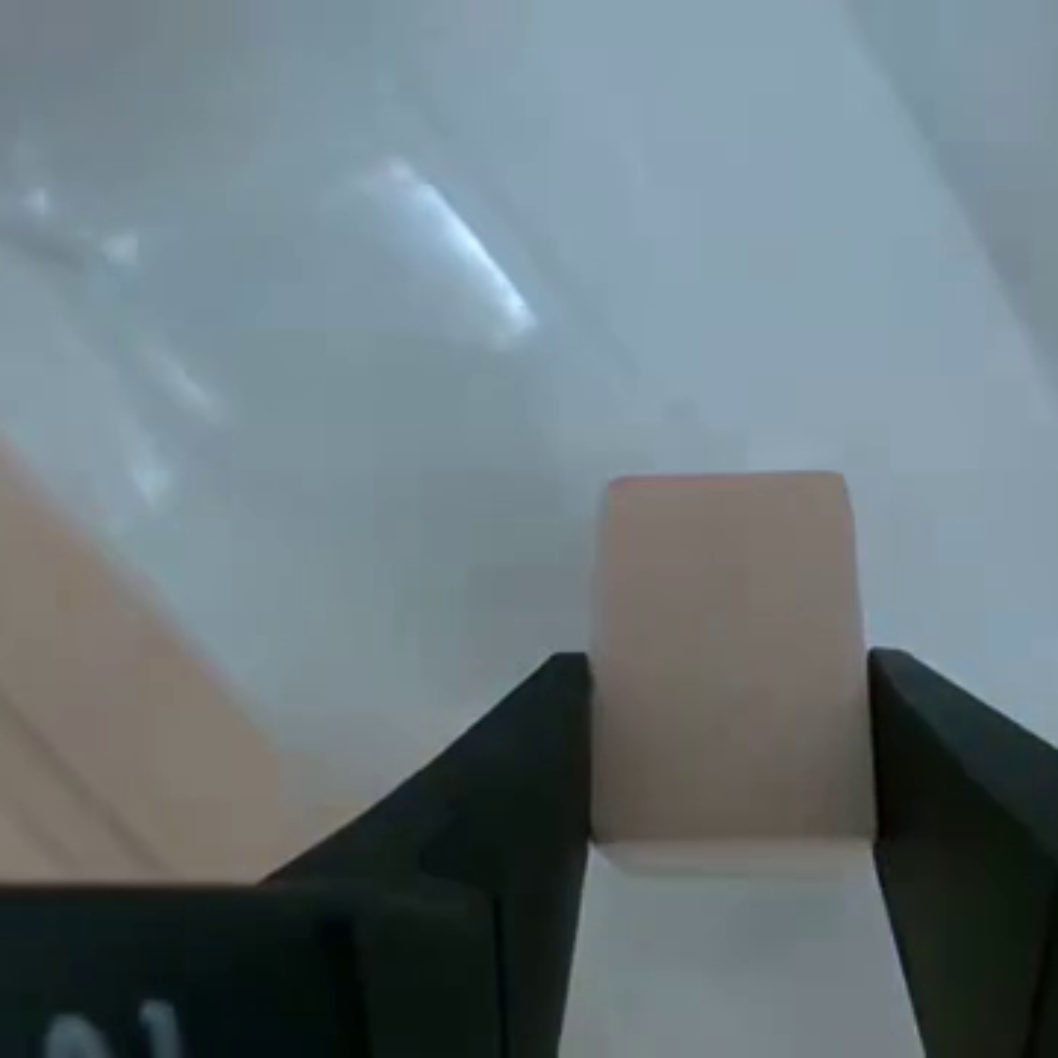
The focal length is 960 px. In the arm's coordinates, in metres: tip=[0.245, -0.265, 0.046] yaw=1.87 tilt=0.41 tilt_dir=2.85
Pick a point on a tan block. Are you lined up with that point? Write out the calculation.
Tan block: pixel (727, 630)
Going straight down, the gripper lands at: (712, 699)
Error right in the image ~ -0.001 m
Error up in the image ~ 0.009 m
Image right, in the arm's axes = (cos(yaw), sin(yaw)) = (cos(1.87), sin(1.87)) = (-0.295, 0.956)
Image up, in the arm's axes = (-sin(yaw), cos(yaw)) = (-0.956, -0.295)
Move = error right * image right + error up * image up = -0.001 * (-0.295, 0.956) + 0.009 * (-0.956, -0.295) = (-0.008, -0.004) m
New position = tip + move = (0.245, -0.265) + (-0.008, -0.004) = (0.237, -0.269) m
Distance to move = sqrt((-0.008)**2 + (-0.004)**2) = 0.009 m
Lined up (within 0.02 m)? 0.009 < 0.02, so yes
